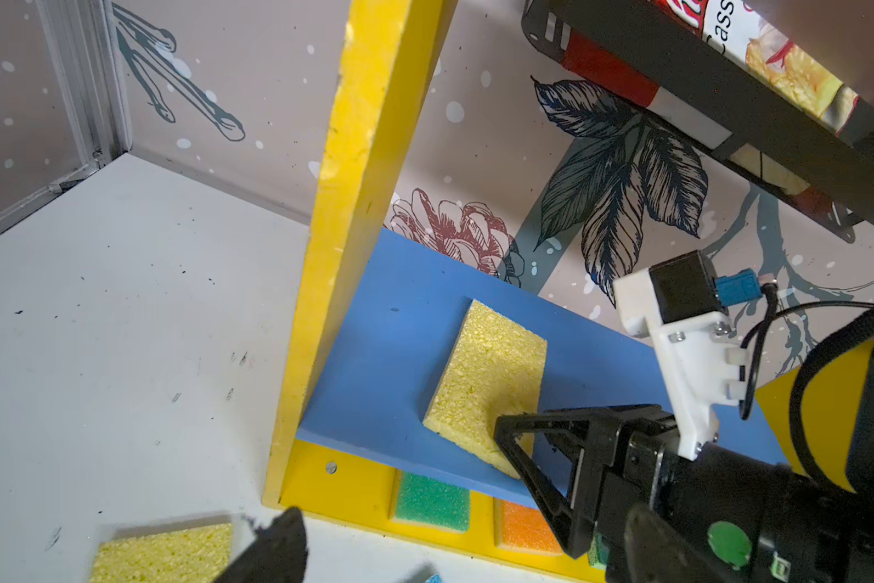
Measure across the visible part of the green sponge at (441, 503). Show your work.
Physical size ~ 7.2 cm
Edge pixels: (393, 495), (470, 509)
Apparent size = sqrt((470 - 393)**2 + (509 - 495)**2) = 78 px
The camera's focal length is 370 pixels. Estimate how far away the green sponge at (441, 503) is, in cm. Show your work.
Distance from the camera = focal length * physical size / apparent size = 370 * 7.2 / 78 = 34.2 cm
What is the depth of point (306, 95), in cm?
45.4
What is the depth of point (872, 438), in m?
0.127
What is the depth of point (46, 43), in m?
0.387
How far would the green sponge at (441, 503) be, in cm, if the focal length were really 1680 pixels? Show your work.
Distance from the camera = focal length * physical size / apparent size = 1680 * 7.2 / 78 = 155.1 cm
